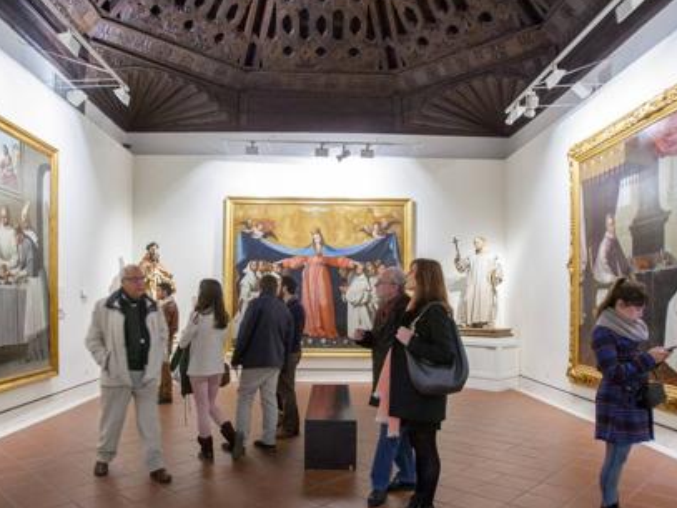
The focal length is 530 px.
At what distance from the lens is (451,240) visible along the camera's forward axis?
1037 cm

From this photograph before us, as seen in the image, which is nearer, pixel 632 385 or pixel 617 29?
pixel 632 385

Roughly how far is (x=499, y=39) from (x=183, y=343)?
23.5 feet

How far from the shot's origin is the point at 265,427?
5278mm

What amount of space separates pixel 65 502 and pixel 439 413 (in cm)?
281

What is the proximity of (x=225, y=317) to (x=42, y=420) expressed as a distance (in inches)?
130

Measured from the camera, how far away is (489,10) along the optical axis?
872cm

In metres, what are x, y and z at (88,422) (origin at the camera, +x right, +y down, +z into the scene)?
(-3.05, 2.05, 6.36)

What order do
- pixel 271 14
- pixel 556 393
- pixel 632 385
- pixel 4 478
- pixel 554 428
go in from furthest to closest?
pixel 271 14
pixel 556 393
pixel 554 428
pixel 4 478
pixel 632 385

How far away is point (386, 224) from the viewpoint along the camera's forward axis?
10301 millimetres

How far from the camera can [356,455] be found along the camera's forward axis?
4.98 meters

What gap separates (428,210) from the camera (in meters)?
10.4

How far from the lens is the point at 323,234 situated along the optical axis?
33.5 ft

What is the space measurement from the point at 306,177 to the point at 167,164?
269cm

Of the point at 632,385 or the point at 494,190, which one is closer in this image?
the point at 632,385

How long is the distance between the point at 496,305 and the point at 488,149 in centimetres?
310

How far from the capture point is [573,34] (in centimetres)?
768

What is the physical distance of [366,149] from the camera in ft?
32.1

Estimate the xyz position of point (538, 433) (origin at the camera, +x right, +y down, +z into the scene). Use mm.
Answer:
(2289, 2069, 6136)

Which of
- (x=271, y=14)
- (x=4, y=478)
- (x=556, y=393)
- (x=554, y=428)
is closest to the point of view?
(x=4, y=478)

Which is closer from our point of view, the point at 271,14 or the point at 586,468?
the point at 586,468

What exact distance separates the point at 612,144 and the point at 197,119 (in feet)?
23.2

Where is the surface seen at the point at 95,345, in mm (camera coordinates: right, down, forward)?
(-1990, 751, 4289)
